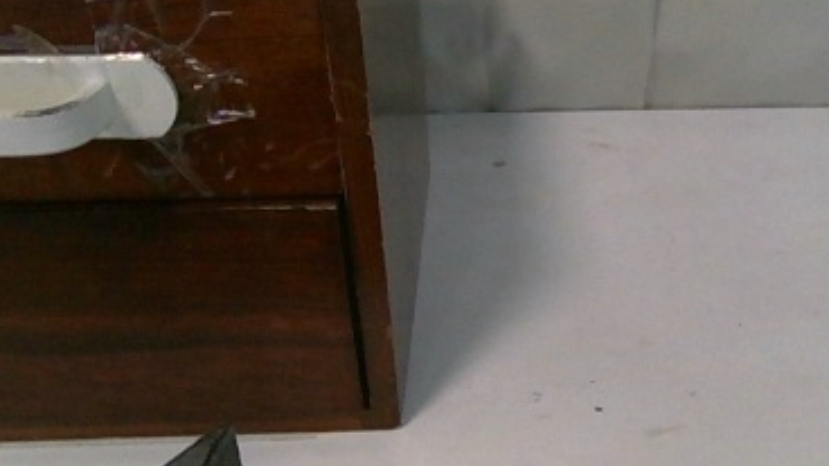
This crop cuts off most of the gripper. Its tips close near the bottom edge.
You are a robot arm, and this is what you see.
To reach the drawer near (165, 316), the hand has to go left.
Moving straight along its axis, the tool tip reaches the level of the drawer near (165, 316) after 8 in.
